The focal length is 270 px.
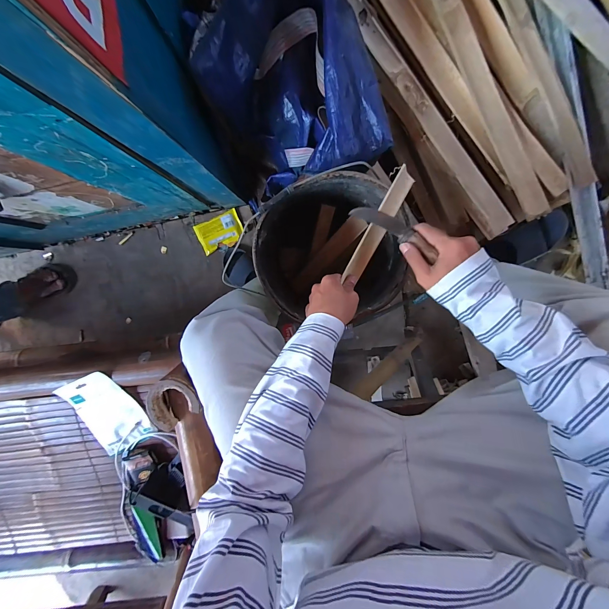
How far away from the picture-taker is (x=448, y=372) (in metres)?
0.915

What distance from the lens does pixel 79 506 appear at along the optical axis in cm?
68.1

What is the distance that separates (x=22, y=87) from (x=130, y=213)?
0.500 m

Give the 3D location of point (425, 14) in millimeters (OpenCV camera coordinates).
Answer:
(246, -591, 554)

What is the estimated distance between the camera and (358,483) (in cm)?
36.7

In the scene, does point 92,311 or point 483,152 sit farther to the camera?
point 92,311

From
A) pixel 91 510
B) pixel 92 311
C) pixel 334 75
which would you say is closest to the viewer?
pixel 334 75

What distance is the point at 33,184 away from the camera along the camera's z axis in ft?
1.653

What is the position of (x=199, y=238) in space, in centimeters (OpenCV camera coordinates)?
(-33.4, -21.0, 86.3)

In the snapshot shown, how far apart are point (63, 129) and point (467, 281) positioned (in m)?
0.568

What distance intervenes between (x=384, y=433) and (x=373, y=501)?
8.5 cm

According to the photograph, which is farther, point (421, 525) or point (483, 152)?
point (483, 152)

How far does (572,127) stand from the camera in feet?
1.764

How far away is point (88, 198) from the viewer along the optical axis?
2.056 feet

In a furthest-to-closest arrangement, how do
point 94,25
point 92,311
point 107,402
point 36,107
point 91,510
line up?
point 92,311 > point 91,510 > point 107,402 > point 36,107 > point 94,25

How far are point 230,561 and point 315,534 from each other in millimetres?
154

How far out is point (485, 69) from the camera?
54.7 cm

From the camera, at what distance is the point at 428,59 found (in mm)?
575

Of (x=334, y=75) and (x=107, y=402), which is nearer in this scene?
(x=334, y=75)

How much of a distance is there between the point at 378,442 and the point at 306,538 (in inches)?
6.14

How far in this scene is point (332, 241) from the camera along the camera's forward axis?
27.50 inches

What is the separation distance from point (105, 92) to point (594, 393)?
62.0 cm

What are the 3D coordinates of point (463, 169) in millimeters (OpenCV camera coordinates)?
(342, -291, 586)
